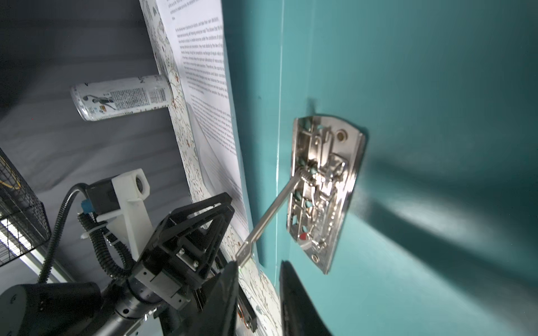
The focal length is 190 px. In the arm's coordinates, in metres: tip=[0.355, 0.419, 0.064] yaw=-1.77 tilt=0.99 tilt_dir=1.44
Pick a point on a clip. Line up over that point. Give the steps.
Clip: pixel (323, 189)
Spot straight below the gripper: (320, 228)
Offset right in the picture ≈ -0.003 m
Offset up in the picture ≈ 0.027 m
Picture right, in the arm's axes = (cos(yaw), sin(yaw)) = (cos(-1.77), sin(-1.77)) = (-0.198, -0.980)
Picture up, in the arm's axes = (-sin(yaw), cos(yaw)) = (0.980, -0.198)
Move = offset right · picture right + offset up · picture up = -0.003 · (-0.198, -0.980) + 0.027 · (0.980, -0.198) = (0.027, -0.002) m
New position = tip + move = (0.355, 0.419) + (0.027, -0.002) = (0.382, 0.417) m
Length of the move = √(0.027² + (-0.002)²) = 0.027 m
Already lined up (within 0.02 m)? 0.027 ≥ 0.02, so no
